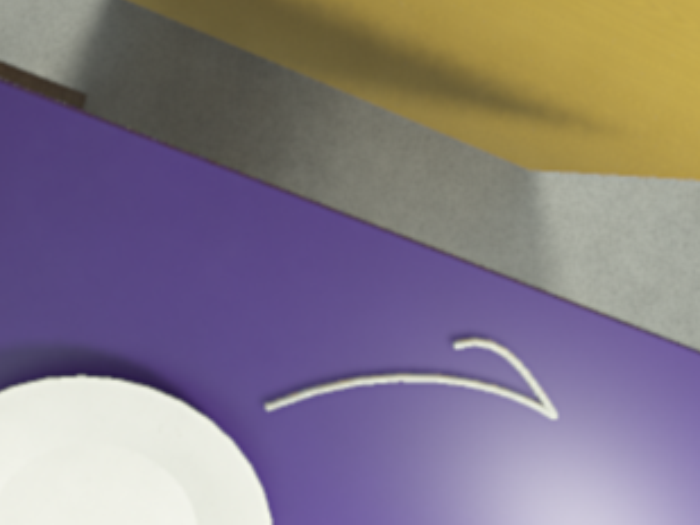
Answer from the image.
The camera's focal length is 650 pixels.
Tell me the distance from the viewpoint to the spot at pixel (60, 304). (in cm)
It's about 41.0 cm away.

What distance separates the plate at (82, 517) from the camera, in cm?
Estimated at 43.1 cm.

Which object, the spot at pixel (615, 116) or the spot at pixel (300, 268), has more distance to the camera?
That's the spot at pixel (615, 116).

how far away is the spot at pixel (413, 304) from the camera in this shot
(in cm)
Somewhere near 45.1 cm.

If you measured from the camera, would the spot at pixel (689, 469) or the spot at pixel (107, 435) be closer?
Pretty sure it's the spot at pixel (107, 435).

